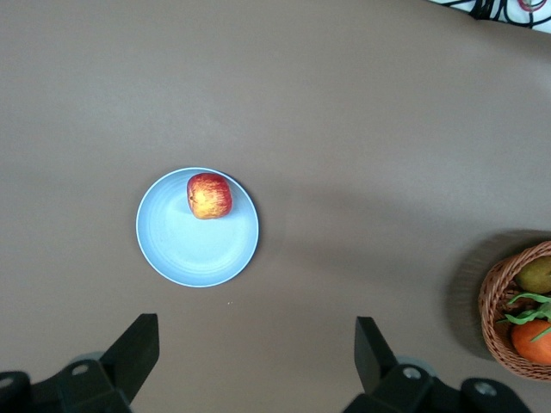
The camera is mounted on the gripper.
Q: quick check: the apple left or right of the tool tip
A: left
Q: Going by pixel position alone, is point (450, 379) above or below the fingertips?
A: below
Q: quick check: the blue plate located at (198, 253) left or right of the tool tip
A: left
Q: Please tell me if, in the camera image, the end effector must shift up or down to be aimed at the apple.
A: up
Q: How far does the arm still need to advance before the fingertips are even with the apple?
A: 332 mm
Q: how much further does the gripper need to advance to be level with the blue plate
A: 402 mm
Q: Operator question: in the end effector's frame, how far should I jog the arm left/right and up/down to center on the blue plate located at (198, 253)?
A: left: 126 mm and down: 47 mm
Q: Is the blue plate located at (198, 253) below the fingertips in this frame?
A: no
